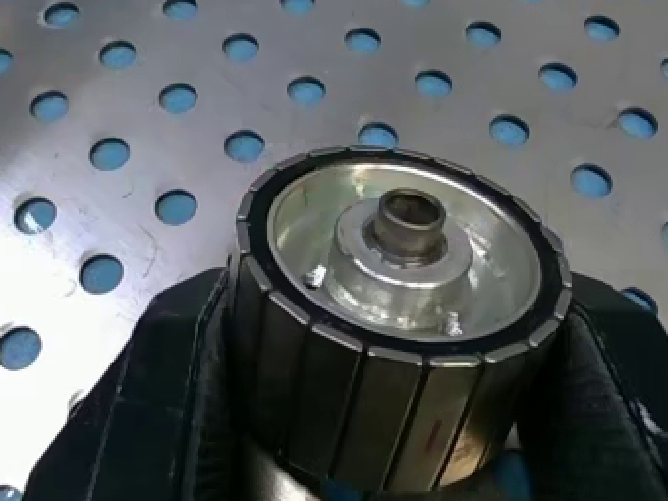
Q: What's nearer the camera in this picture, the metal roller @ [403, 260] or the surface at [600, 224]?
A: the metal roller @ [403, 260]
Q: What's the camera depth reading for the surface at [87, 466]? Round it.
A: 6 cm
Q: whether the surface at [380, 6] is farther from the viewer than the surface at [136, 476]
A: yes
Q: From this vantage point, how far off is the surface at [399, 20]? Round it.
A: 14 cm
